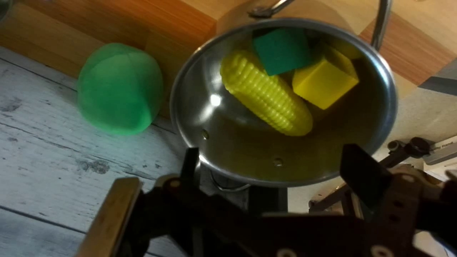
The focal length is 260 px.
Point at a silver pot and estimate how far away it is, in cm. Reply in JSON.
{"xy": [257, 156], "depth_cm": 19.9}
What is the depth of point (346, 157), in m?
0.15
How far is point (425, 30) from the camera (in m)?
0.17
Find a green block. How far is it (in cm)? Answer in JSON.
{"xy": [281, 47], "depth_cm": 15.7}
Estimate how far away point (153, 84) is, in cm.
19.1
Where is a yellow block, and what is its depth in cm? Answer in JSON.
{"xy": [324, 80], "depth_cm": 16.4}
